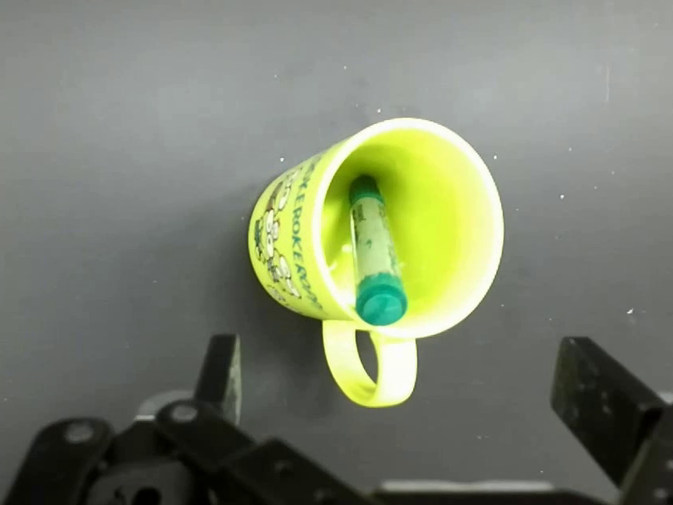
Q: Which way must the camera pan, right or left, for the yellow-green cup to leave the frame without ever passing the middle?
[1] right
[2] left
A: 2
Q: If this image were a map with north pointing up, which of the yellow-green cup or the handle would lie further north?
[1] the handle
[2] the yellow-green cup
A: 2
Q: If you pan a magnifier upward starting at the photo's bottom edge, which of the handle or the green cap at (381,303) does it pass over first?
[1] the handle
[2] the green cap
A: 1
